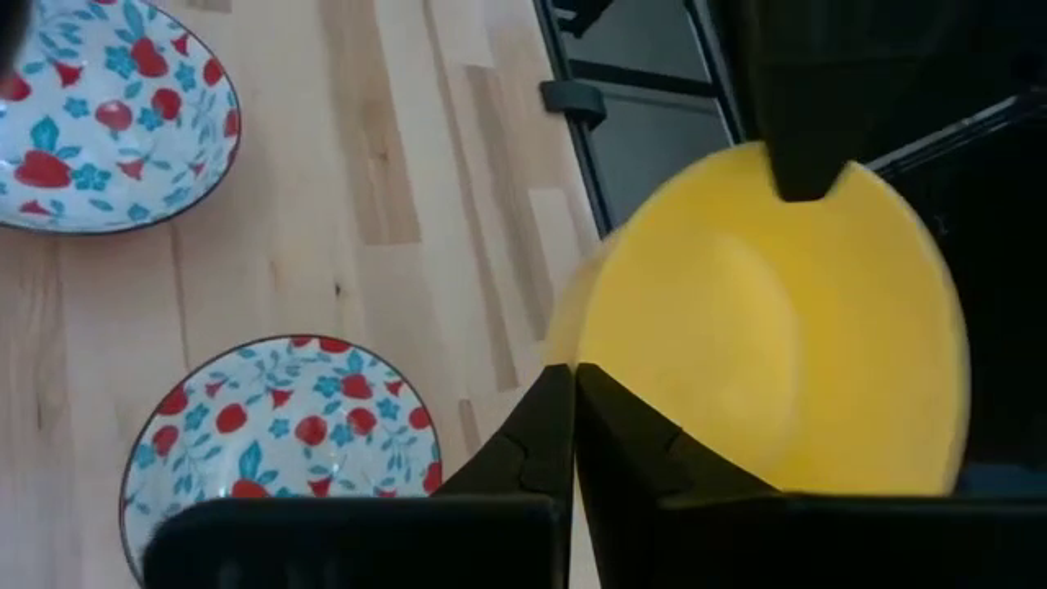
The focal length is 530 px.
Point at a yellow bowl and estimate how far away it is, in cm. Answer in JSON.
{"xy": [761, 308], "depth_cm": 16.6}
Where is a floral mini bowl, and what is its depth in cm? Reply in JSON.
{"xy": [292, 419], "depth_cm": 25.9}
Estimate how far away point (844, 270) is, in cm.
15.6
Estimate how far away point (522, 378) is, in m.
0.34
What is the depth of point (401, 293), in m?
0.32
